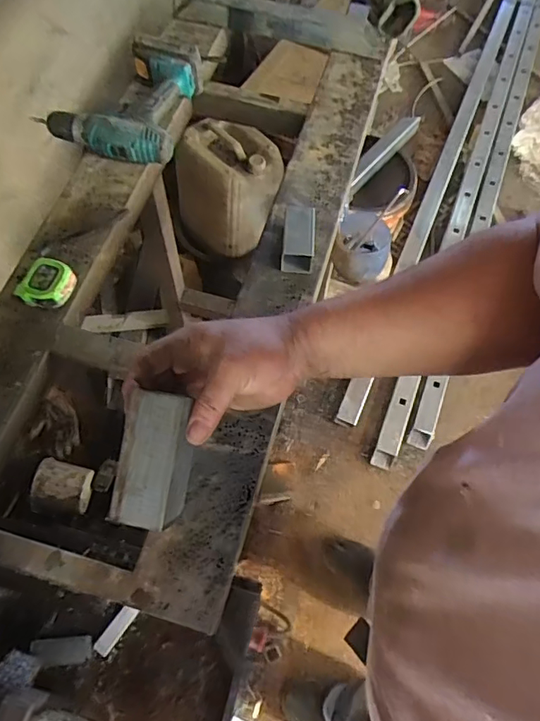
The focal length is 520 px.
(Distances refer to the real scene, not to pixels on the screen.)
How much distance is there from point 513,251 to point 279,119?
1.858ft

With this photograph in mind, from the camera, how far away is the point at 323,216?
74.0 centimetres

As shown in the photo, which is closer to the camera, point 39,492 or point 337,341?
point 337,341

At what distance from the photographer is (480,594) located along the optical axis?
0.29 m

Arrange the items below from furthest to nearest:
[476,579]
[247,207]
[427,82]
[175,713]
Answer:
[427,82]
[247,207]
[175,713]
[476,579]

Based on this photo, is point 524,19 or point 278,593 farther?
point 524,19

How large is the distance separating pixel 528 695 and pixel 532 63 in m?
2.48

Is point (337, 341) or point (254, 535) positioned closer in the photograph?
point (337, 341)

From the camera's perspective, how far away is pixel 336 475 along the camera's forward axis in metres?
1.40

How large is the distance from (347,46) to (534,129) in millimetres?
1410

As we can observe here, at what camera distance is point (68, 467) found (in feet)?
4.22

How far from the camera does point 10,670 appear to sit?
49.6 cm

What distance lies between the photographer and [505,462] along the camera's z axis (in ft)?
0.94

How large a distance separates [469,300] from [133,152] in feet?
1.77

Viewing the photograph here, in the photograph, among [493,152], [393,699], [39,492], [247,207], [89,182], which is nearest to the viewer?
[393,699]

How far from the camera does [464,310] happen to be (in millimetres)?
405

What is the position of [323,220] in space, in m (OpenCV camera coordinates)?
(0.075, -0.197, 0.736)

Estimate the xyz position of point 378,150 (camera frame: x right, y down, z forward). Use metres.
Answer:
(0.277, -0.533, 1.326)

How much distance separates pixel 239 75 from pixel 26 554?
1.62 metres

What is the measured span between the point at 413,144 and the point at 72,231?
4.987 ft

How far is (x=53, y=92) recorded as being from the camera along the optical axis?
4.478 ft

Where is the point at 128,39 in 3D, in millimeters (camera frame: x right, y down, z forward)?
(-421, -956, 1553)

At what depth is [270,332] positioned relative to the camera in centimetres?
41.5
